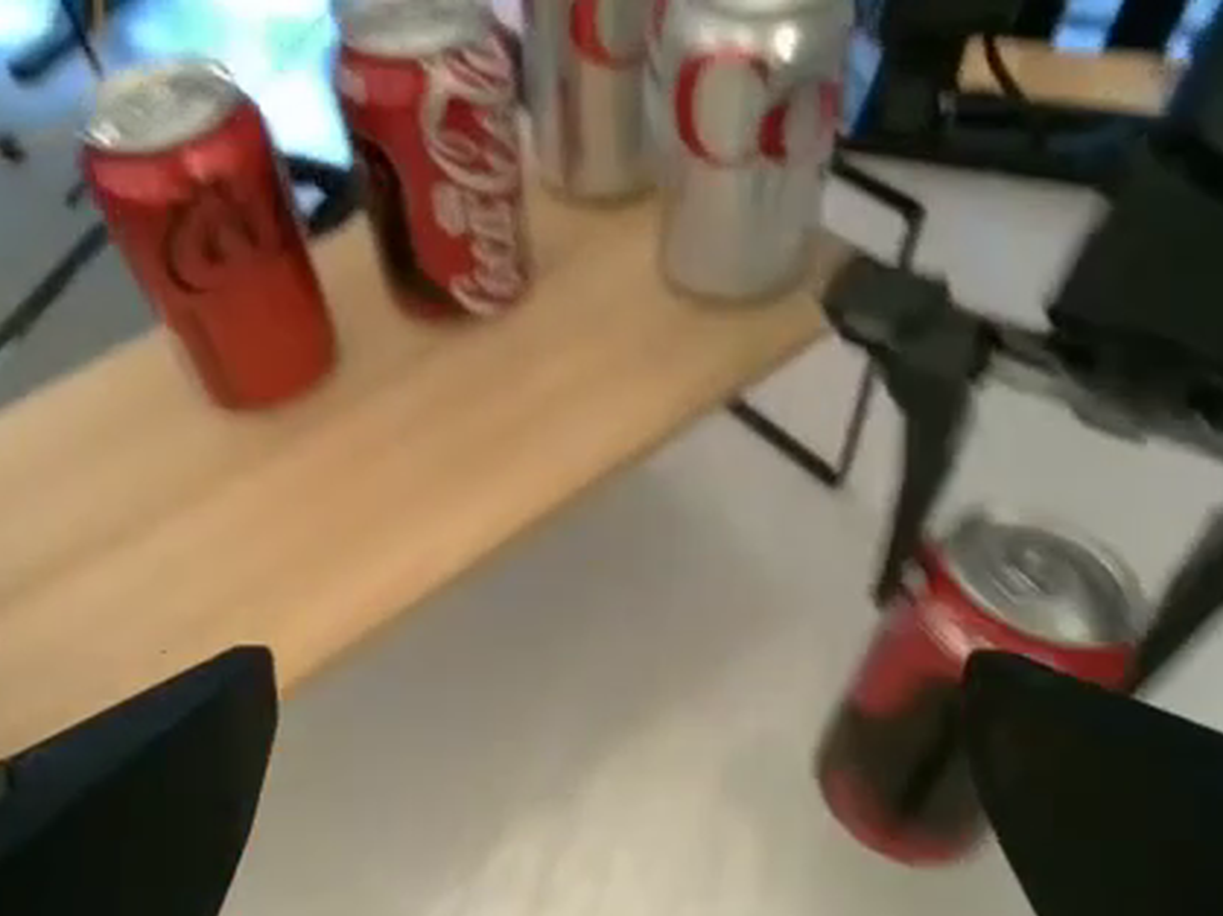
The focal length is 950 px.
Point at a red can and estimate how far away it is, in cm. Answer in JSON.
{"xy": [185, 170], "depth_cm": 29.5}
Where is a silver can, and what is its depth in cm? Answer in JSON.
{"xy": [742, 53], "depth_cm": 31.0}
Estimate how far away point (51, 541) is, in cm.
36.2
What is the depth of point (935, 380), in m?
0.283
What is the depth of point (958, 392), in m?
0.281
